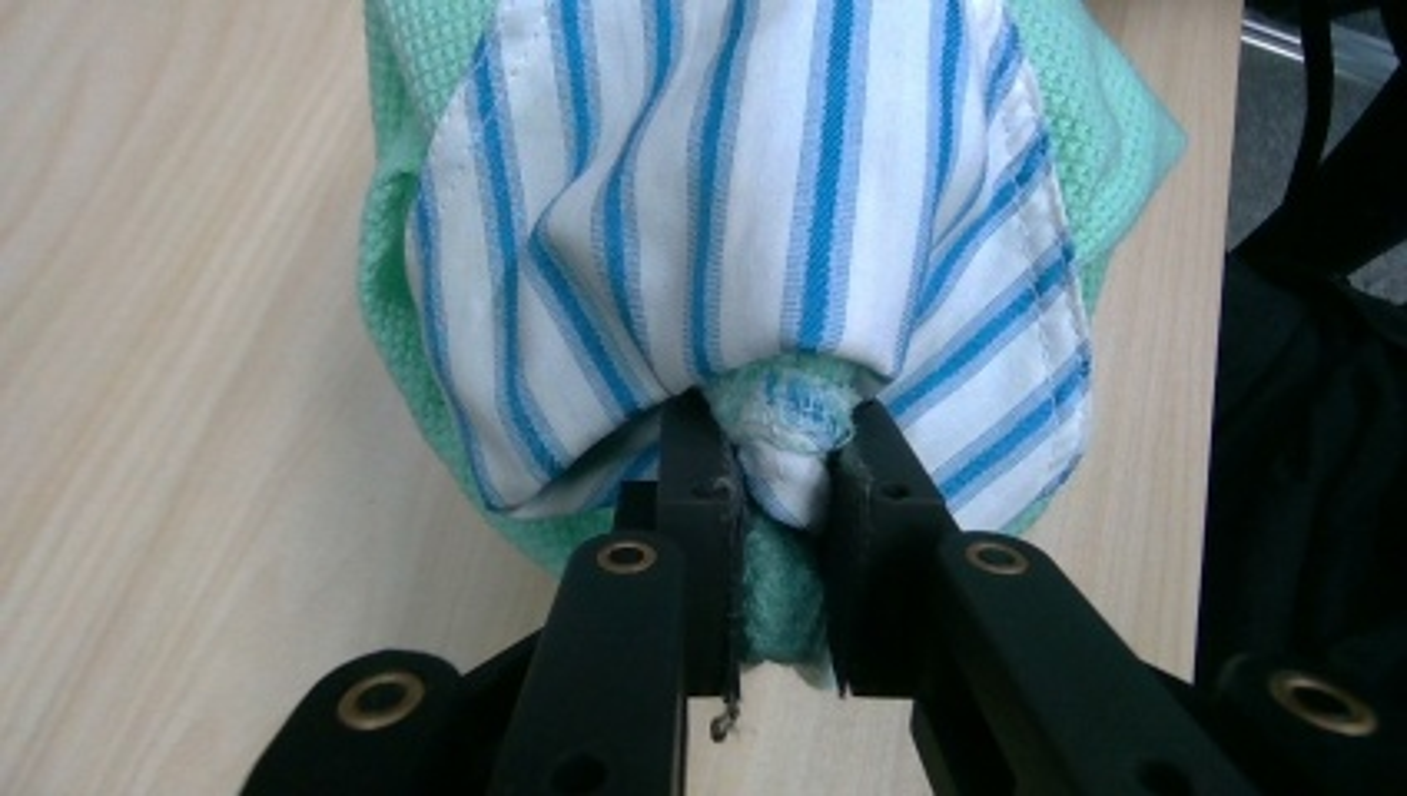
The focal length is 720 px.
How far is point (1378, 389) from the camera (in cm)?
31.1
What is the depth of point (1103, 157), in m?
0.099
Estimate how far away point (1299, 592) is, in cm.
27.2
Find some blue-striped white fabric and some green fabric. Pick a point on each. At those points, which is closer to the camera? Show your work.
Blue-striped white fabric: at (741, 177), depth ≈ 7.9 cm
Green fabric: at (1116, 134), depth ≈ 10.2 cm
Comparison: 7.9 < 10.2
Closer to the camera: blue-striped white fabric
